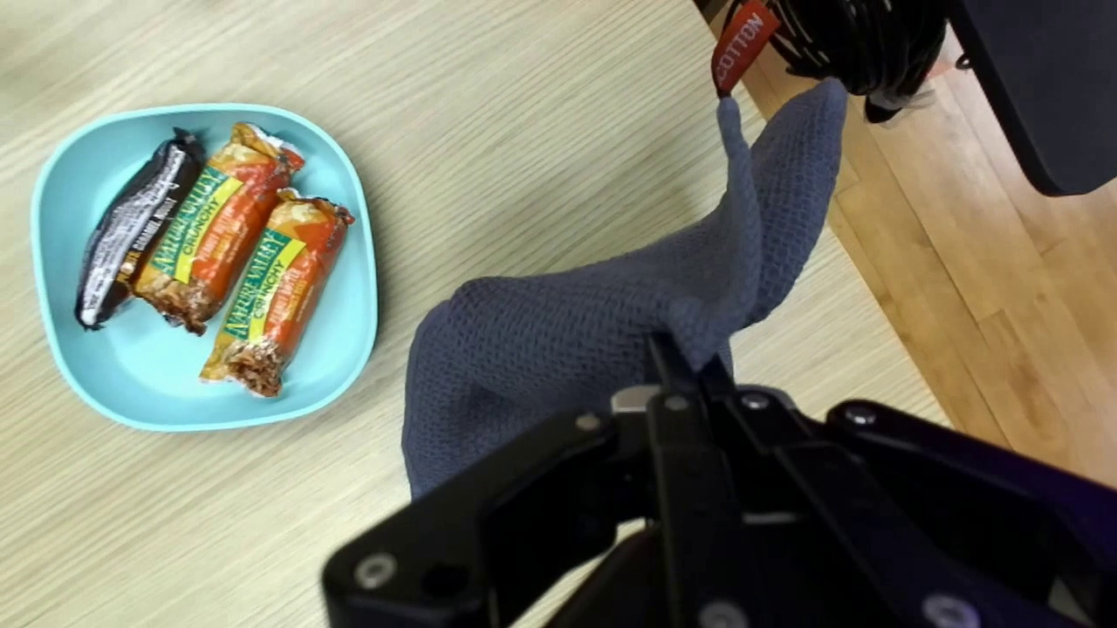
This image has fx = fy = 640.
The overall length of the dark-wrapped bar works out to 12.3 cm.
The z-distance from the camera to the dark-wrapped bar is 36.6 cm.
